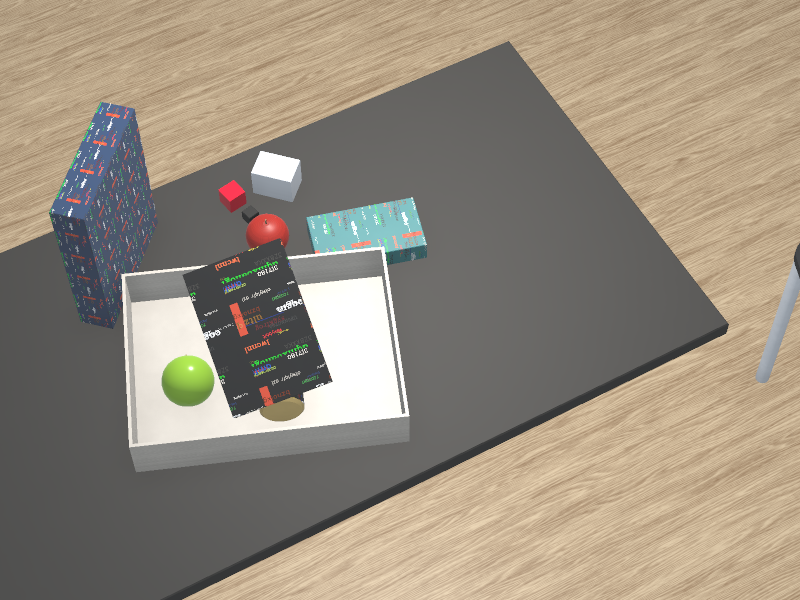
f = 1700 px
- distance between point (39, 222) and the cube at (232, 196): 1.2 m
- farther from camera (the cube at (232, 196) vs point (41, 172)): point (41, 172)
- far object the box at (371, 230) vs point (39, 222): point (39, 222)
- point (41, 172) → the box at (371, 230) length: 1.4 m
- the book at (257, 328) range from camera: 2.4 m
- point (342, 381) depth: 2.5 m
